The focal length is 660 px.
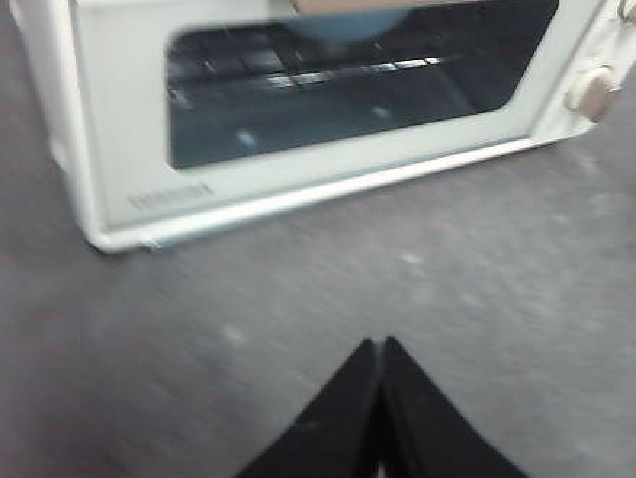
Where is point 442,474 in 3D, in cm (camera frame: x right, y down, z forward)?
(1.4, 2.7, 7.6)

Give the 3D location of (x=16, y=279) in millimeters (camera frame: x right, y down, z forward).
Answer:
(-161, 21, 377)

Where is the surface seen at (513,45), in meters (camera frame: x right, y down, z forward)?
(0.114, -0.114, 0.373)

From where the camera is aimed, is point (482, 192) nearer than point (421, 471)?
No

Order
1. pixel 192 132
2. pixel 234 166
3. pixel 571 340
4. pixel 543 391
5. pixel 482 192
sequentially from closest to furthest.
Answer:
1. pixel 192 132
2. pixel 234 166
3. pixel 543 391
4. pixel 571 340
5. pixel 482 192

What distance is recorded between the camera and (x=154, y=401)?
347 mm

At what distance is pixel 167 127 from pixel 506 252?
0.245m

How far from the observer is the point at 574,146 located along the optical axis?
0.528 meters

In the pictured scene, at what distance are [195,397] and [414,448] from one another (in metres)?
0.282

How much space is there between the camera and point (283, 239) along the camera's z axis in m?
0.422

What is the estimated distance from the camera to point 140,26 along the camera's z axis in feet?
0.866

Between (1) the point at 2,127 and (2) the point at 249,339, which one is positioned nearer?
(2) the point at 249,339

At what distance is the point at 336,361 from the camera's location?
375 mm

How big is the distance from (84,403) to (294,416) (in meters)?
0.102

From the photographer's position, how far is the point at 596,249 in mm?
460

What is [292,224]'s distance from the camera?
16.91 inches

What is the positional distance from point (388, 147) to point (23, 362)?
0.751 feet

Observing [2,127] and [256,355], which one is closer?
[256,355]

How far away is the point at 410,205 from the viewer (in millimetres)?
457

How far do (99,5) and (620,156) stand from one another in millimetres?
436

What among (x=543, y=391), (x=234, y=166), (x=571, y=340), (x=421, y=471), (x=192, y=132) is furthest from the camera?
(x=571, y=340)

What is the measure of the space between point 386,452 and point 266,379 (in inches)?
9.81

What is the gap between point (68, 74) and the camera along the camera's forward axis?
26.8cm
